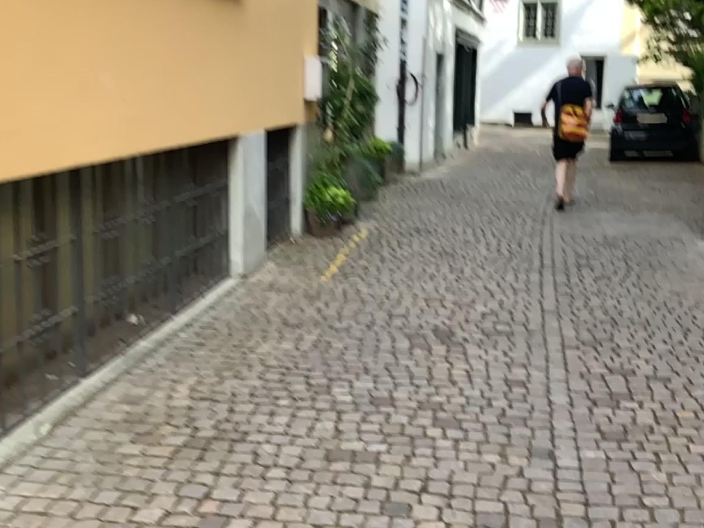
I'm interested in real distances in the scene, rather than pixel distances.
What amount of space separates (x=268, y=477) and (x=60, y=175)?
1571 mm

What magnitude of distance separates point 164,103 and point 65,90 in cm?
113

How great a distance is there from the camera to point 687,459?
3.63m

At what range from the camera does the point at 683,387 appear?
4.48 meters

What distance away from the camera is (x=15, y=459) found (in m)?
3.57

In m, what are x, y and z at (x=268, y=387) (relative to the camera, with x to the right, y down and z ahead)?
(-0.38, 0.56, 4.39)

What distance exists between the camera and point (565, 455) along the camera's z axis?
12.1 feet

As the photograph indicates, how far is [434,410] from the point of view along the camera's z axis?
416 cm

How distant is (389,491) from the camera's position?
3.37m

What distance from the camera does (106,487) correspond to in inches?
132

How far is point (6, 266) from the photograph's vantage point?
3.65 metres

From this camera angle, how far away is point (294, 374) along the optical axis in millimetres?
4584

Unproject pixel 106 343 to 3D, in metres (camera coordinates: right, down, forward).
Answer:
(-1.13, 0.36, 4.53)

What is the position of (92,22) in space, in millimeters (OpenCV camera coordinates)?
(-1083, -1010, 4065)
